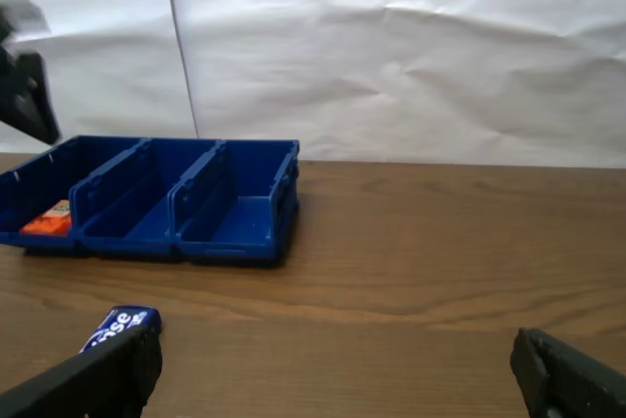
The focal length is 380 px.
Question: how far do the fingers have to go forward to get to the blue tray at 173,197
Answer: 0.215 metres.

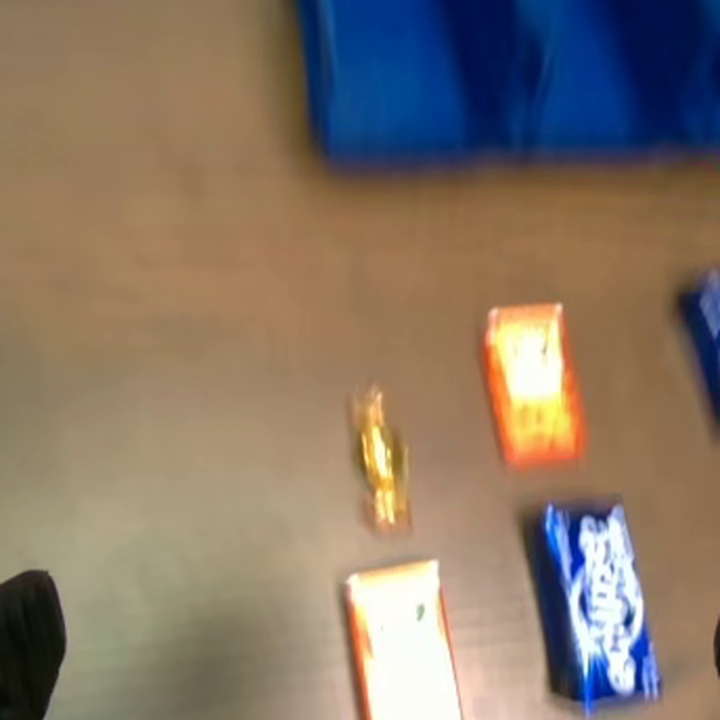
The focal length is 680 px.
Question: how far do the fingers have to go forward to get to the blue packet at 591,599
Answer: 0.141 metres.

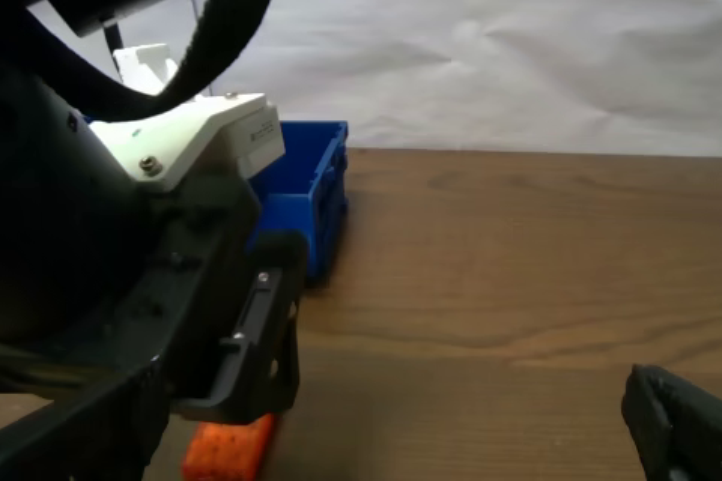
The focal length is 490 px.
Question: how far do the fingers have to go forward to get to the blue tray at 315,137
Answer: 0.351 metres.

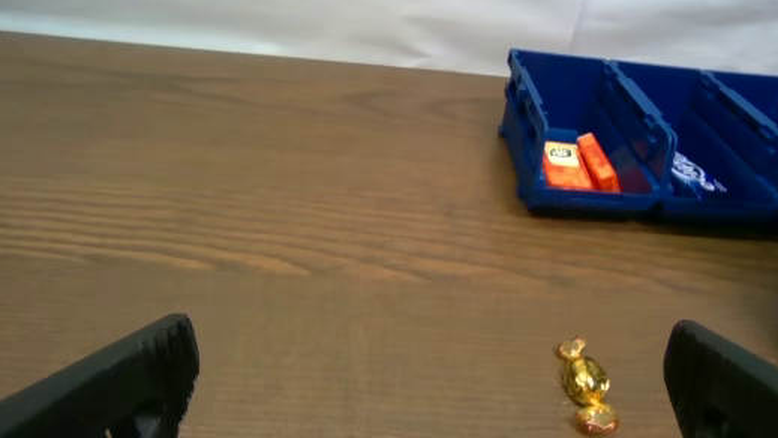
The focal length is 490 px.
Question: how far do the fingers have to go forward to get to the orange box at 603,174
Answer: 0.295 metres.

